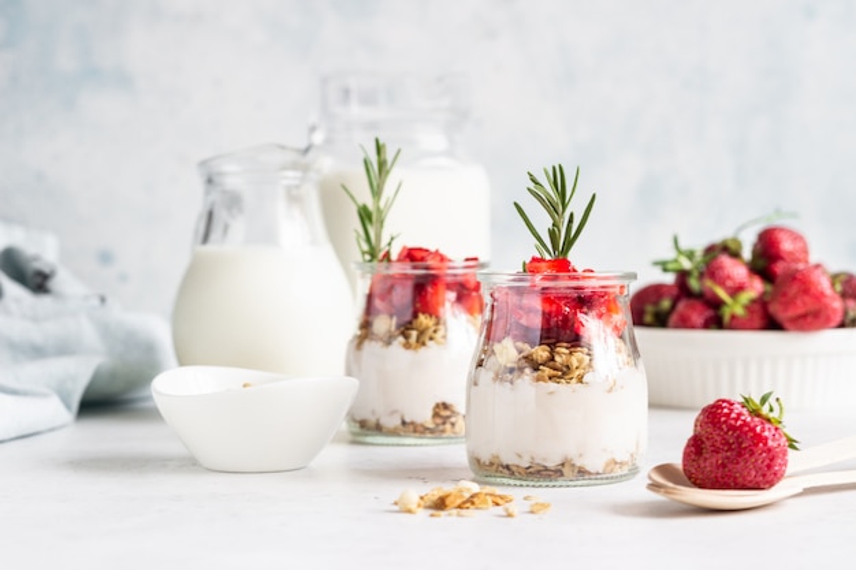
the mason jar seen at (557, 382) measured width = 0.08 m
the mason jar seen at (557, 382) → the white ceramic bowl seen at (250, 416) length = 0.14 m
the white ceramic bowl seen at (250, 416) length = 0.08 m
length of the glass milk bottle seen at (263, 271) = 0.12 m
